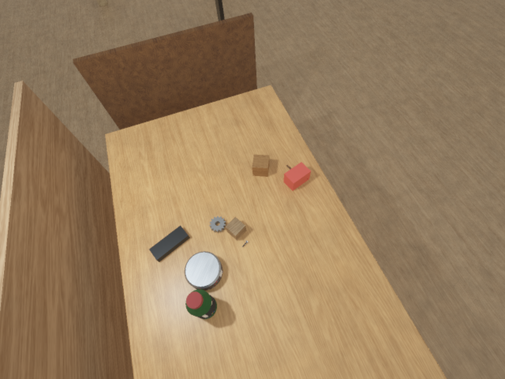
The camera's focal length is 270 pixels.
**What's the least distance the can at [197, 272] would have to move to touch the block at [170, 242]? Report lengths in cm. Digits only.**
5.4

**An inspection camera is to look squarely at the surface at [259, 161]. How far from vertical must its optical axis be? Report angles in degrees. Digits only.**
0

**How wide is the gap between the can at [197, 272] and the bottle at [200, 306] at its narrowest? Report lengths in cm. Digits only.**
0.9

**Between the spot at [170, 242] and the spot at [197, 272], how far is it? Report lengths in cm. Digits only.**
11.2

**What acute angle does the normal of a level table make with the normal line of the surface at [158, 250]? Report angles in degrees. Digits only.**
0

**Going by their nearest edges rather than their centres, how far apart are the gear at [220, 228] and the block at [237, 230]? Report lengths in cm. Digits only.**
0.9

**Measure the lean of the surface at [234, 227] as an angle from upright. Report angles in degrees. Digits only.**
89

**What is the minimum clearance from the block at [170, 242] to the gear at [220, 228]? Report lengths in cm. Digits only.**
5.7

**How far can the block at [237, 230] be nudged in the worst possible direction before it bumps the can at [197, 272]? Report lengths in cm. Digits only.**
6.4

